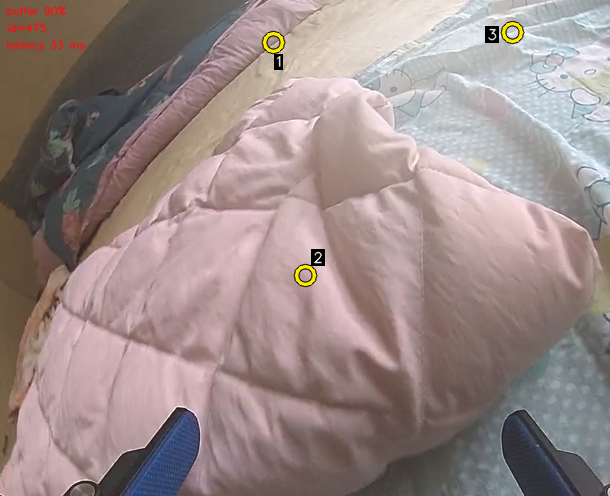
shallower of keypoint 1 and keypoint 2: Keypoint 2
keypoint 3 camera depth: 25.5 centimetres
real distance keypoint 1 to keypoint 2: 105.1 centimetres
